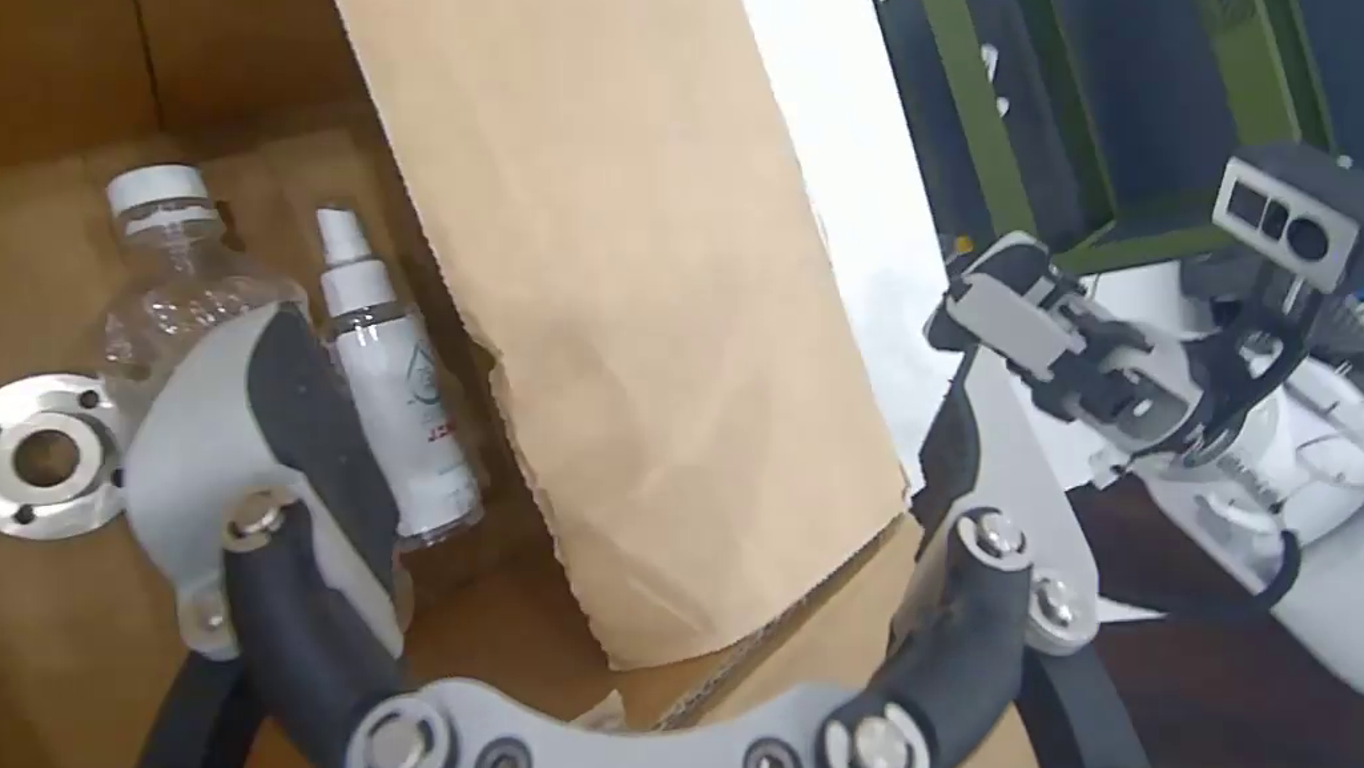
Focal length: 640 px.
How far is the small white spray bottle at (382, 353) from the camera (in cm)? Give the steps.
Real size ≈ 13.9 cm
Opposite edges: (326, 207), (450, 530)
Size in the image = √((450 − 326)² + (530 − 207)²) = 346 px
Depth = focal length × real size ÷ size in the image = 640 × 13.9 ÷ 346 = 25.7 cm
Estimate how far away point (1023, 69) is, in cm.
107.4
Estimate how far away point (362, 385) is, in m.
0.248
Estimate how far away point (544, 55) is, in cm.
17.1
